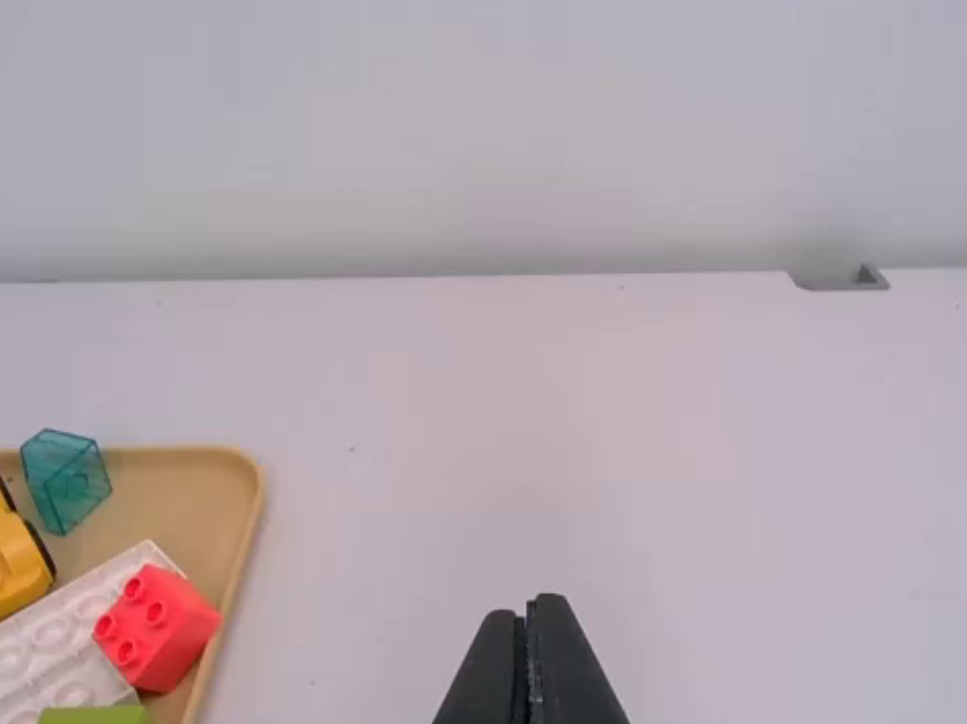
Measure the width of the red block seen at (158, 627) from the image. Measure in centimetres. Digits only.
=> 3.7
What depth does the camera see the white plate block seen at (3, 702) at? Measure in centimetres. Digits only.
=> 26.8
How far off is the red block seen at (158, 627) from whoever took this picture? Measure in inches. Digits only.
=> 11.2
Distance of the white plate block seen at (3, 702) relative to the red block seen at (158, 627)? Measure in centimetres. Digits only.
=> 5.3
